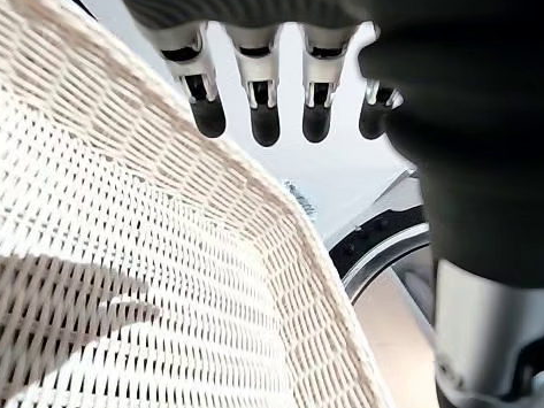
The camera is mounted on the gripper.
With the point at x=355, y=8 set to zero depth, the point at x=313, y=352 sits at 23.2 centimeters.
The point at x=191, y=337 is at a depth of 24.0 centimeters.
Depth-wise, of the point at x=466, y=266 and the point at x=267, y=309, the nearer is the point at x=466, y=266.
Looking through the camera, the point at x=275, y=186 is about 33.8 centimeters away.
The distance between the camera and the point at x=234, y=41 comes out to 12.3 centimeters.
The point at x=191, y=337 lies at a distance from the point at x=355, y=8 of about 22.6 centimeters.
